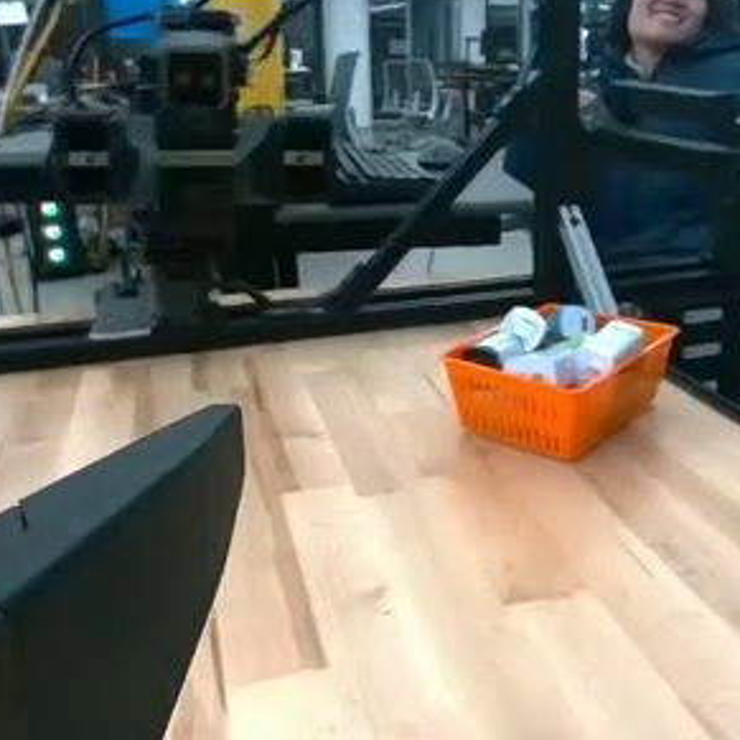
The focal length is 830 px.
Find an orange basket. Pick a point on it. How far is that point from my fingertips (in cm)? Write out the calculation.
Where the fingertips would meet: pixel (518, 433), depth ≈ 11.0 cm
Orange basket: pixel (540, 418), depth ≈ 52.4 cm
Forward = object depth - fingertip depth = 52.4 - 11.0 = 41.4 cm
Right of the fingertips ≈ 5.2 cm
Down from the fingertips ≈ 6.3 cm
Total distance = √(forward² + right² + down²) = √(41.4² + 5.2² + 6.3²) = 42.2 cm
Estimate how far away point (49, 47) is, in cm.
121.7
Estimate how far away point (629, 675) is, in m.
0.344
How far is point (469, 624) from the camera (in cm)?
37.8
